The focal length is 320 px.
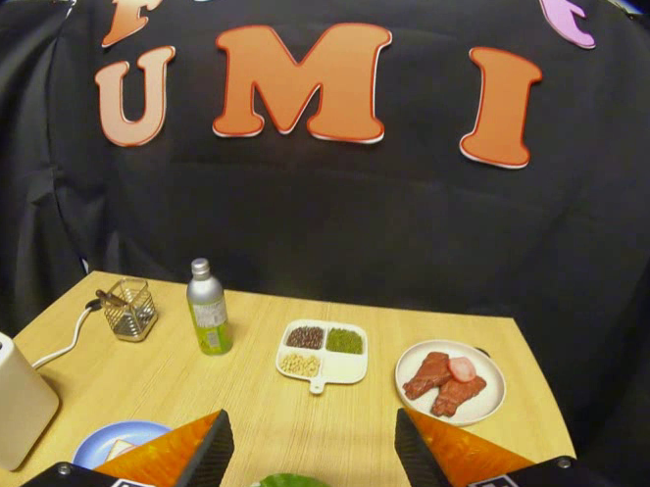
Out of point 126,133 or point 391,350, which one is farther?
point 126,133

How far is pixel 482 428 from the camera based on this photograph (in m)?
0.373

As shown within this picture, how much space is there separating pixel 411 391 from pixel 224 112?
708mm

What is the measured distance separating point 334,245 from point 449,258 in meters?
0.254

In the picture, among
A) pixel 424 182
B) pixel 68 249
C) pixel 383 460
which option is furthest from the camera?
pixel 68 249

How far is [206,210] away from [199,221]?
0.147 ft

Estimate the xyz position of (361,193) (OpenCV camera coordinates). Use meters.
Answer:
(0.073, -0.118, 0.644)

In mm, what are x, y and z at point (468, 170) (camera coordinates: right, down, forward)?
(280, -171, 579)

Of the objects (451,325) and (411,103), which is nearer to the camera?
(411,103)

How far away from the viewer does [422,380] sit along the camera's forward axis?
17.87 inches

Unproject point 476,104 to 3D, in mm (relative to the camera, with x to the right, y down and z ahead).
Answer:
(290, -319, 520)

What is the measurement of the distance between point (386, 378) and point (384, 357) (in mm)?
61

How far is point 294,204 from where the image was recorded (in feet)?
2.250

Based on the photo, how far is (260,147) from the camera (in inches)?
25.23

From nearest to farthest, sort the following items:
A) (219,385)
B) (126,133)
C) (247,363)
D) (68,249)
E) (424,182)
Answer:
(219,385)
(247,363)
(424,182)
(126,133)
(68,249)

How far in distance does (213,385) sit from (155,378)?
10.9 centimetres

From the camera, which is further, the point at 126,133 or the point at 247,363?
the point at 126,133

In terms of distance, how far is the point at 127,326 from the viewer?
1.694 feet

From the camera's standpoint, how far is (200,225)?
2.504 ft

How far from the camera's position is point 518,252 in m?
0.620

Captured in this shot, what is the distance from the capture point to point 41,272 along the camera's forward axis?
30.83 inches

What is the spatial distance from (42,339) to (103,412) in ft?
1.038

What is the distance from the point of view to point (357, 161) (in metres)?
0.617
